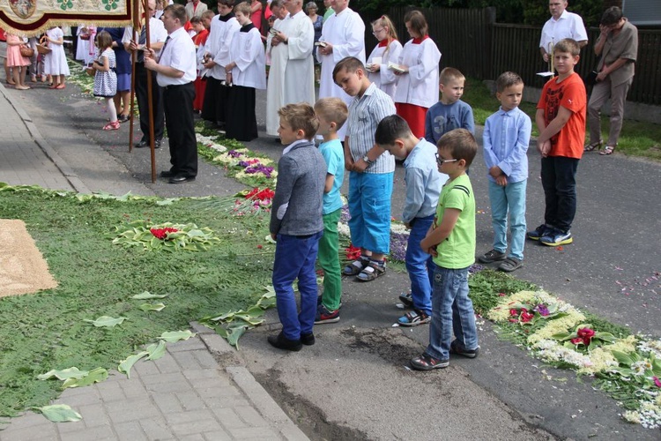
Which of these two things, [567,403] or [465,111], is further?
[465,111]

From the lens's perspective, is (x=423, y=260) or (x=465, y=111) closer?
(x=423, y=260)

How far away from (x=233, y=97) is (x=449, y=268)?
323 inches

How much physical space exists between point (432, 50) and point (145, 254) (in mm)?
5273

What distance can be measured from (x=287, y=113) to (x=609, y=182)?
6.24 metres

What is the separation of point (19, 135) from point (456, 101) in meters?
7.93

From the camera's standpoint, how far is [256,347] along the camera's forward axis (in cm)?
523

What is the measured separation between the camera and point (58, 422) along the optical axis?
4.07 m

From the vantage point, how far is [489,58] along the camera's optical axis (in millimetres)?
18469

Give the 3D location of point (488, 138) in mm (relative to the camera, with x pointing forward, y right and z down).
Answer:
(6984, 1431, -737)

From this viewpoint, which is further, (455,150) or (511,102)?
(511,102)

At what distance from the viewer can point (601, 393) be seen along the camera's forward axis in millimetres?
4660

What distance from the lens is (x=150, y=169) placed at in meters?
10.4

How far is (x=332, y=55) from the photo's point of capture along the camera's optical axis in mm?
11672

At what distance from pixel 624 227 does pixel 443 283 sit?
13.1 feet

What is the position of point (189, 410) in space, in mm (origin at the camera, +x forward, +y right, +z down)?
(4258, -780, 1047)

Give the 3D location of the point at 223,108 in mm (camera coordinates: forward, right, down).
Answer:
(13305, -1845, -1921)

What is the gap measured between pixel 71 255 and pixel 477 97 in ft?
40.3

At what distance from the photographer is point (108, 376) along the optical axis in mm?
4617

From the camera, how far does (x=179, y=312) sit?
5621 mm

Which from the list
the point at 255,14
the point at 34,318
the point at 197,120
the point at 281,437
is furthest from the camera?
the point at 255,14

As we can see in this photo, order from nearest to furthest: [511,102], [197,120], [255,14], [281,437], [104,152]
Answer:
1. [281,437]
2. [511,102]
3. [104,152]
4. [197,120]
5. [255,14]

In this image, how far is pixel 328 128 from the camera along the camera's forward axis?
5.56m
